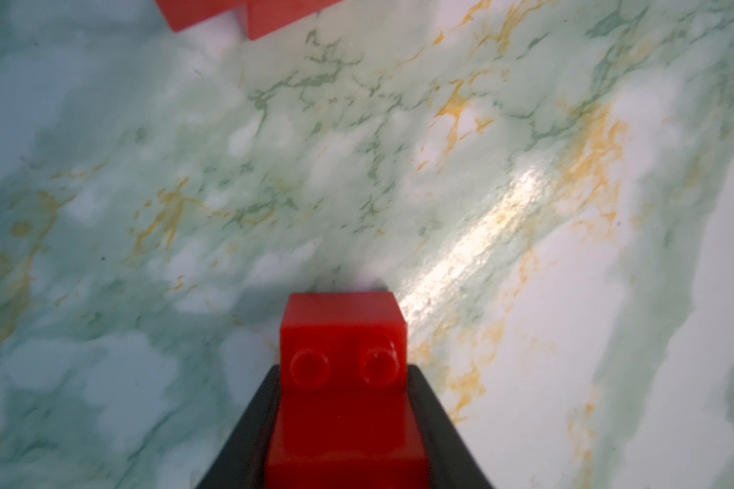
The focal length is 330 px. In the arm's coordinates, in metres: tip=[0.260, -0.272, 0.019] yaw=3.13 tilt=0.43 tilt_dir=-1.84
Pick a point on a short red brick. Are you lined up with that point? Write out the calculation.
Short red brick: at (342, 327)
Spot straight below the gripper: (337, 383)
Error right in the picture ≈ 0.000 m
Error up in the picture ≈ 0.021 m
Picture right, in the arm's axes = (cos(yaw), sin(yaw)) = (cos(3.13), sin(3.13)) = (-1.000, 0.012)
Picture up, in the arm's axes = (-sin(yaw), cos(yaw)) = (-0.012, -1.000)
Move = error right · picture right + error up · picture up = 0.000 · (-1.000, 0.012) + 0.021 · (-0.012, -1.000) = (0.000, -0.021) m
Goal = tip + move = (0.260, -0.272) + (0.000, -0.021) = (0.260, -0.293) m
Length of the move = √(0.000² + (-0.021)²) = 0.021 m
Lined up (within 0.02 m)? 0.021 ≥ 0.02, so no
